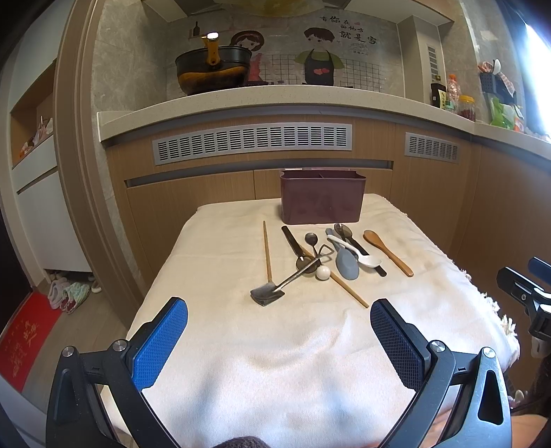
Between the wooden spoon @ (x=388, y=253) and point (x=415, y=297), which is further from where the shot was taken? wooden spoon @ (x=388, y=253)
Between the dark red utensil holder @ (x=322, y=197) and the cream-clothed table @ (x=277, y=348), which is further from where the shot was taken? dark red utensil holder
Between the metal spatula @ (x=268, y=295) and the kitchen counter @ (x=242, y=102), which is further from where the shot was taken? kitchen counter
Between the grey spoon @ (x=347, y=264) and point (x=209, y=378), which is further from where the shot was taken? grey spoon @ (x=347, y=264)
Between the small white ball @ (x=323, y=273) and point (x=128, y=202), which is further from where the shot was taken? point (x=128, y=202)
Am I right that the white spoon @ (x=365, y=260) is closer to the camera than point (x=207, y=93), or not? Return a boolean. true
